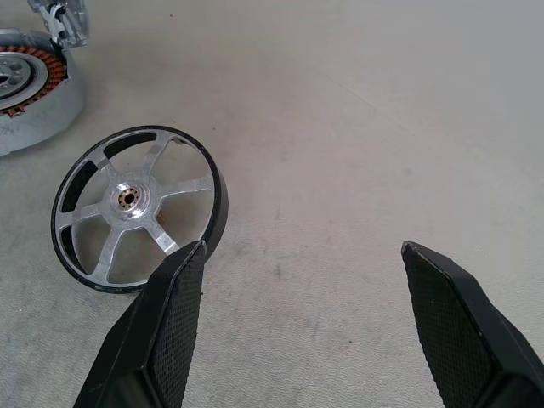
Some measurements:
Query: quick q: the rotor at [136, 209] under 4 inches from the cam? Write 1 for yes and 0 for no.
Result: 0
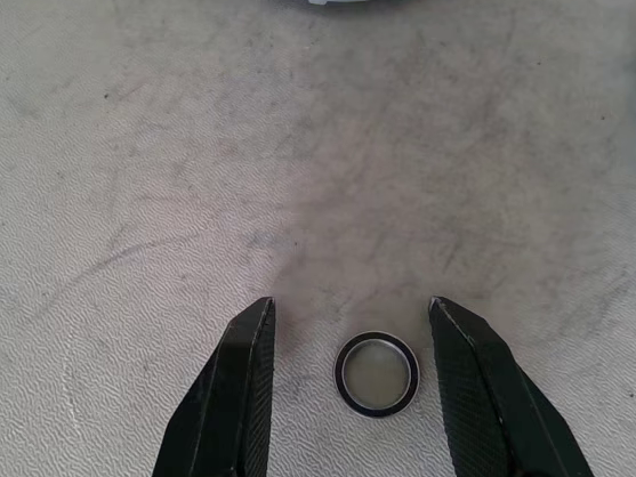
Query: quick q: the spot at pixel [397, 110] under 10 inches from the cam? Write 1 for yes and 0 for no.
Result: 1
